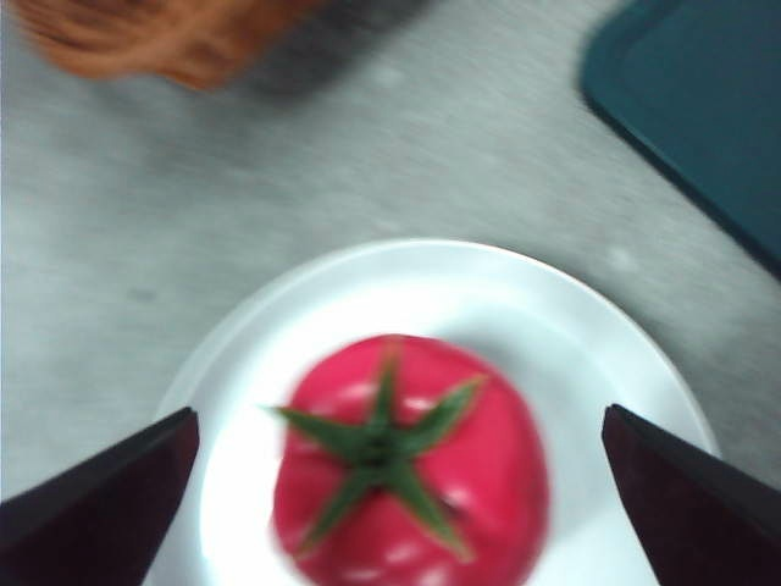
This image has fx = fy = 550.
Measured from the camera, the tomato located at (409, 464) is 13.0 cm away.
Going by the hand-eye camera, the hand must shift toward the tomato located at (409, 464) down.
